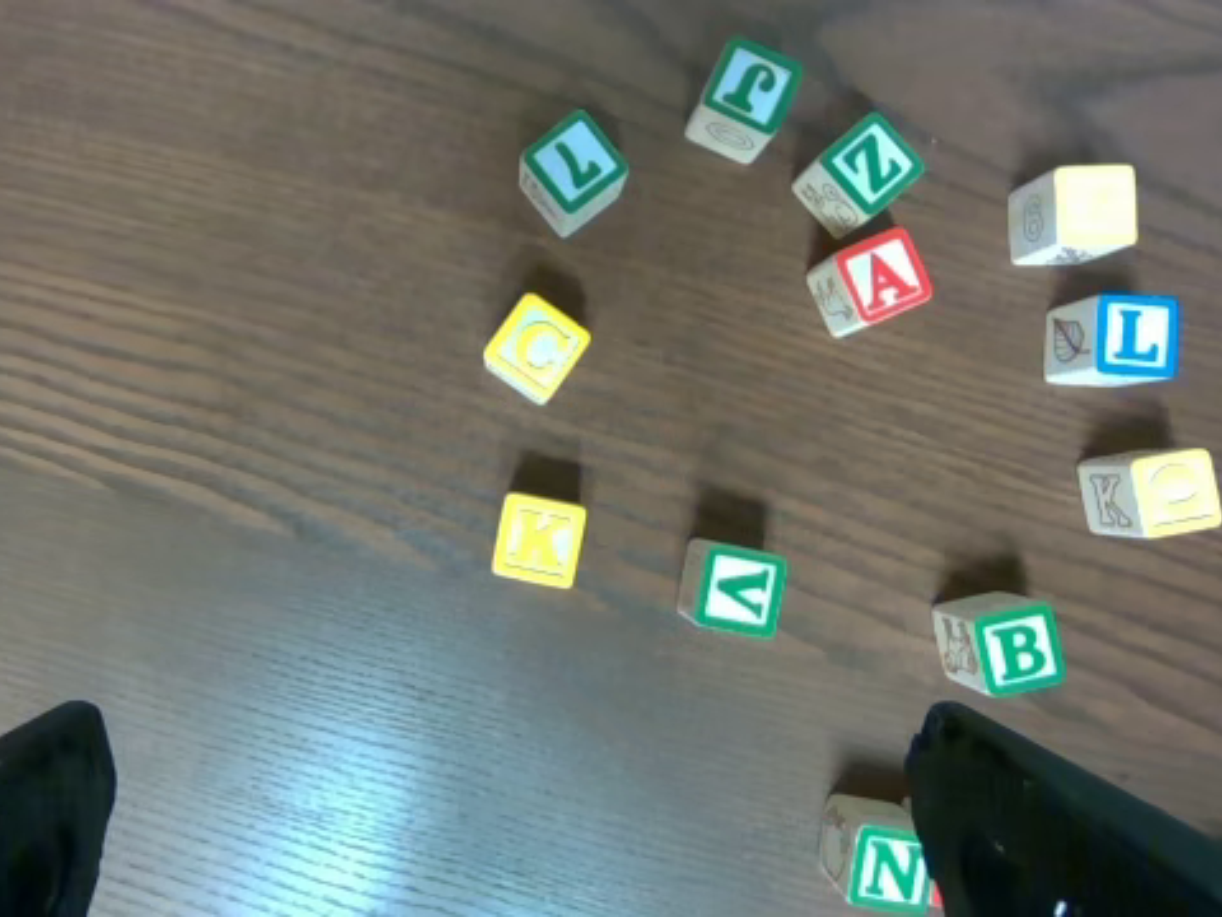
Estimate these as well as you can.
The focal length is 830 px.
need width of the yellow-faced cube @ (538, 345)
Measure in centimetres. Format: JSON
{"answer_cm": 3.0}
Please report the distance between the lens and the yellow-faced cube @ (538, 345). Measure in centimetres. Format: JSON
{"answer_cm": 30.4}
